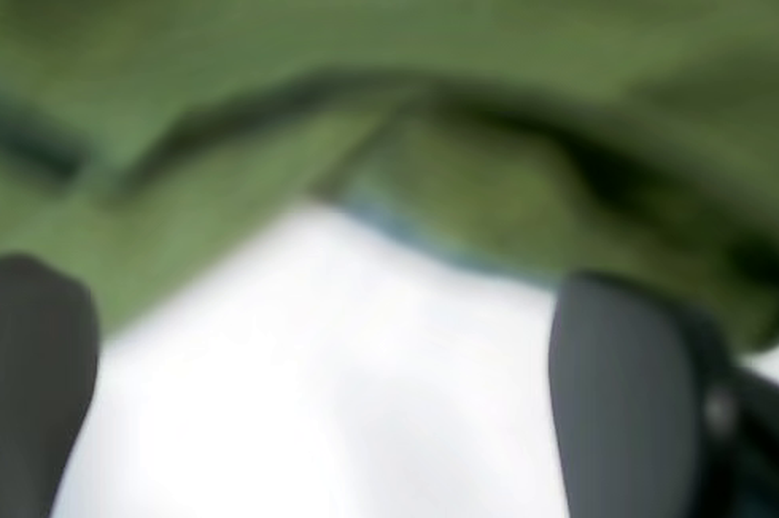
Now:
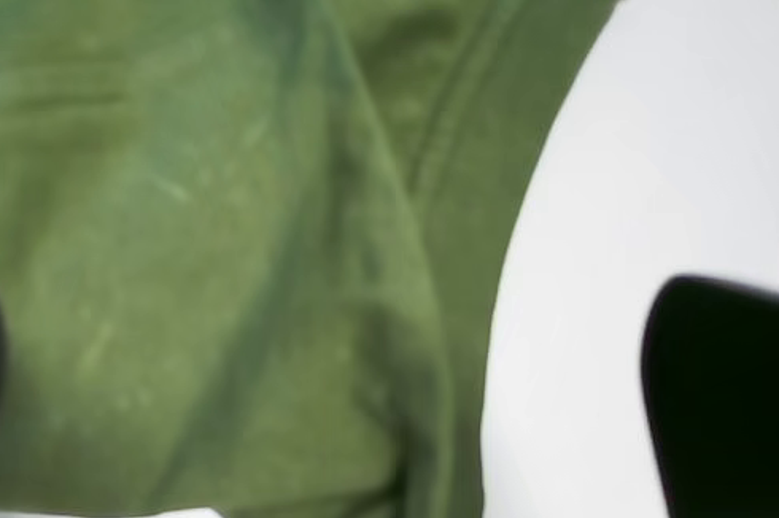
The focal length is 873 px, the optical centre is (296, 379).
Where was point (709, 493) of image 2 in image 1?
on the gripper
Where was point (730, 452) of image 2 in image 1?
on the gripper
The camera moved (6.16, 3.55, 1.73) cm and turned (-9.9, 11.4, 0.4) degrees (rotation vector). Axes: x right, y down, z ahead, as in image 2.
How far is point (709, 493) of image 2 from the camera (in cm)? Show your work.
Same point in image 1: it moves with the camera, so can't triangulate
Depth ≈ 7.9 cm
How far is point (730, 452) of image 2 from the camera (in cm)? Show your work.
Same point in image 1: it moves with the camera, so can't triangulate
Depth ≈ 7.6 cm
